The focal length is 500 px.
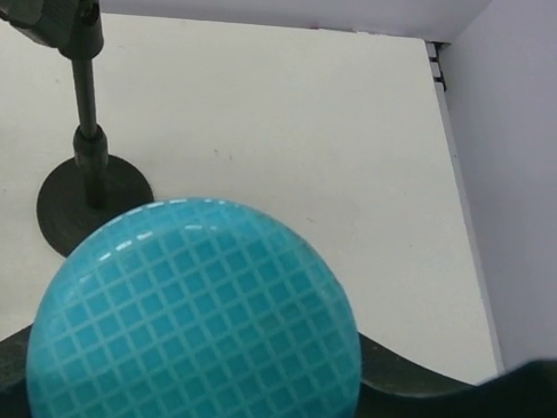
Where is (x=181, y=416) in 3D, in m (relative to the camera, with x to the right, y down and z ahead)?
(-0.014, 0.030, 0.070)

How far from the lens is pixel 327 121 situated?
57.2 centimetres

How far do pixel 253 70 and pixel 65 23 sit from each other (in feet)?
1.270

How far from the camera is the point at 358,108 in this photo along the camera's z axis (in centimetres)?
59.1

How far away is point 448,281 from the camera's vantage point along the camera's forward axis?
547 mm

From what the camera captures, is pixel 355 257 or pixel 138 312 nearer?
pixel 138 312

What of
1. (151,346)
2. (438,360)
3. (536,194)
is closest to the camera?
(151,346)

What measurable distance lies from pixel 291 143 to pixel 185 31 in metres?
0.176

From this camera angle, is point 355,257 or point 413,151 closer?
point 355,257

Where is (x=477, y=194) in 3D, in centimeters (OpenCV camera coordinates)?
(23.3, -1.7, 63.2)

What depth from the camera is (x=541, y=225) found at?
54.7cm

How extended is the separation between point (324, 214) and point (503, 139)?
228mm

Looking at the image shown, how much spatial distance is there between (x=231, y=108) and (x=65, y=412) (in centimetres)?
49.4

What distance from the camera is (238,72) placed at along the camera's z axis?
559 millimetres

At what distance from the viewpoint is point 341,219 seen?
53.4 centimetres

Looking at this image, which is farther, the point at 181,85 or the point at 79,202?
the point at 181,85

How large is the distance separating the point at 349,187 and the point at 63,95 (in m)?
0.316

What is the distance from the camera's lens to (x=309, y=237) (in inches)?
20.33

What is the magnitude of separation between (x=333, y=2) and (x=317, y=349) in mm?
578

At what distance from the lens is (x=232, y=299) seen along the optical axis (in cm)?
7.4

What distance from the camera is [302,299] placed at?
0.077m

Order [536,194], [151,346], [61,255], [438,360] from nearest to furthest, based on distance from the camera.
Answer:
[151,346] → [61,255] → [438,360] → [536,194]

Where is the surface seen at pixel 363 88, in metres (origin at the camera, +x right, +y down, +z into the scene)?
(0.096, -0.140, 0.602)
